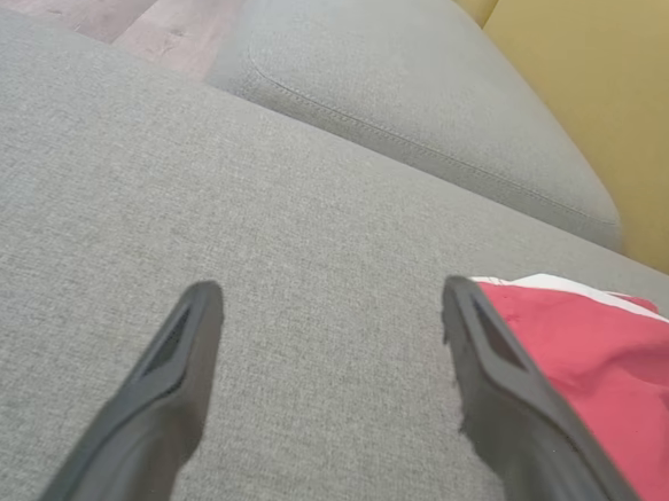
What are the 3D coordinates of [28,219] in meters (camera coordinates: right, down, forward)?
(-0.132, -0.013, 0.238)

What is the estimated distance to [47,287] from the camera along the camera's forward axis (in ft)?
0.70

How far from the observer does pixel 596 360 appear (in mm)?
259

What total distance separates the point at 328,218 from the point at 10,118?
0.18m

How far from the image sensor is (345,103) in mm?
621

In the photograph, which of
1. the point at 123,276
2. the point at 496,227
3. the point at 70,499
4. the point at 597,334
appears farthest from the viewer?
the point at 496,227

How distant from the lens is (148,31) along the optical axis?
1.42 meters

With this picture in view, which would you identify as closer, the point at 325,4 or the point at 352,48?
the point at 352,48

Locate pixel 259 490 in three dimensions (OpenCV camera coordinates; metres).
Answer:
(-0.025, 0.082, 0.190)

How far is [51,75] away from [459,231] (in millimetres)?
285

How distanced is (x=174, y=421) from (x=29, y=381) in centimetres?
13.7

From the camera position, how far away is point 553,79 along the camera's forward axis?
3.704 ft

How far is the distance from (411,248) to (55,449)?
0.739 ft

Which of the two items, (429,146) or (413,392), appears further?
(429,146)

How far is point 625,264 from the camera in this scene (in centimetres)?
48.9

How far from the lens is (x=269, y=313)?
9.85 inches

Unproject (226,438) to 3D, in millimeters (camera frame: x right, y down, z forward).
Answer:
(-38, 67, 198)

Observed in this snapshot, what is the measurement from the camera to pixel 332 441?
0.21 metres

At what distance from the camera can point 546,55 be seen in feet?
3.88

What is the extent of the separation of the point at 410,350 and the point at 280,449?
8.9 cm

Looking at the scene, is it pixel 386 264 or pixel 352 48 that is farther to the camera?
pixel 352 48

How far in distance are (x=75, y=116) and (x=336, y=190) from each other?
162mm

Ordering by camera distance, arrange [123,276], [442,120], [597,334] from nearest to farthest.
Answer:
[123,276] < [597,334] < [442,120]
